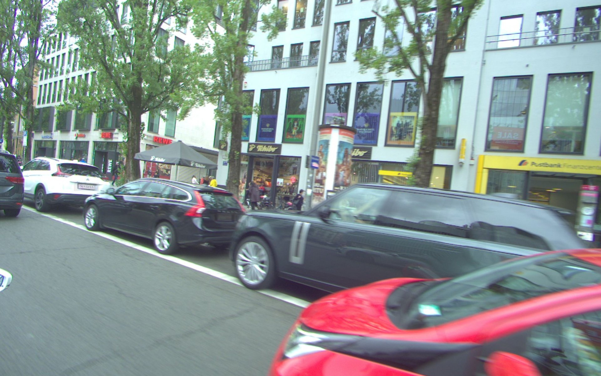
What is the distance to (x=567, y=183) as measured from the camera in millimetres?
15142

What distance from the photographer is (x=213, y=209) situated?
20.6 ft

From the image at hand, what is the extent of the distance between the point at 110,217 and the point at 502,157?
16.0m

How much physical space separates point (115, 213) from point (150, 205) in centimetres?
128

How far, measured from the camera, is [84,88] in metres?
17.1

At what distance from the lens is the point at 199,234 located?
19.6 ft

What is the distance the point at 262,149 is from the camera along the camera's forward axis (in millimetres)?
20931

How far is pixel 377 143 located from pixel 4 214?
15511 millimetres

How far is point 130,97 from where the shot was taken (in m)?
16.4

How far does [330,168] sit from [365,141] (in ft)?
22.1

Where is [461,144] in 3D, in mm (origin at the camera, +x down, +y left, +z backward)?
(-2471, -7906, -15304)

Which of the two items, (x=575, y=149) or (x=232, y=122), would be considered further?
(x=575, y=149)

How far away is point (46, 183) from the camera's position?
366 inches

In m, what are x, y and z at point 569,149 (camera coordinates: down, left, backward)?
(-2.40, -14.23, -16.45)

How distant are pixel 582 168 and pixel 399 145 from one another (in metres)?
7.76

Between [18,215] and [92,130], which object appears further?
[92,130]

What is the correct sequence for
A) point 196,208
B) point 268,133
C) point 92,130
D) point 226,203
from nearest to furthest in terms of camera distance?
point 196,208
point 226,203
point 268,133
point 92,130

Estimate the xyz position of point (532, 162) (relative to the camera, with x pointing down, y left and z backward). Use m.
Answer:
(-1.49, -10.53, -14.08)

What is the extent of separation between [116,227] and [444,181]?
47.4 feet

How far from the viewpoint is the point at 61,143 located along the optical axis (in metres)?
40.2

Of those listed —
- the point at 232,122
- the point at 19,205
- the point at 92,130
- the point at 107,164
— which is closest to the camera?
the point at 19,205

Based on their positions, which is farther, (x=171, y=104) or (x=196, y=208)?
(x=171, y=104)

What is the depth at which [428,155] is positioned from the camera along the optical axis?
895 cm
